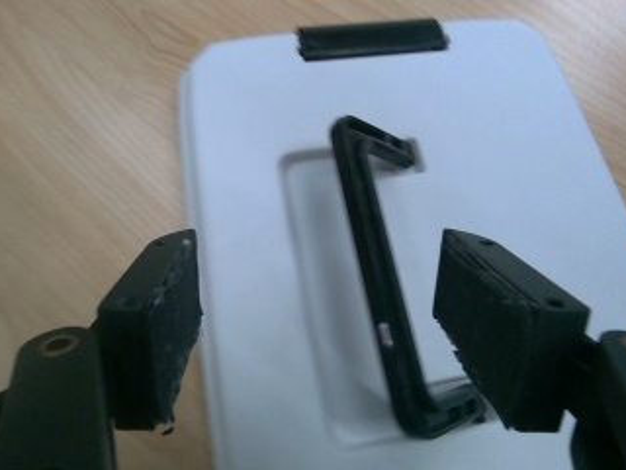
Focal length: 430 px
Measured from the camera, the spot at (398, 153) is 7.2 in away.
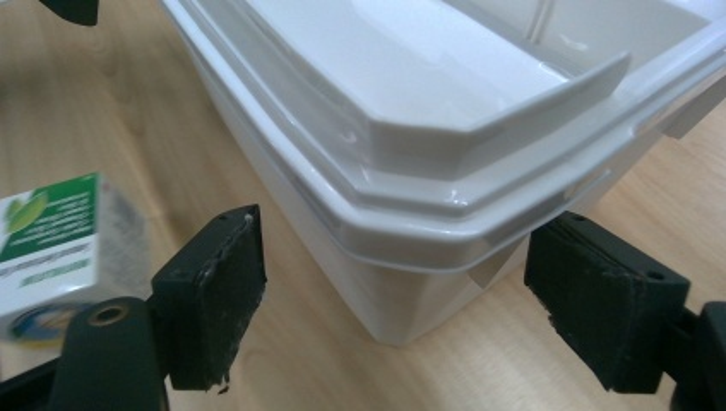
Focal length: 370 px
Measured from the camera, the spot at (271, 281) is 7.5 in away.
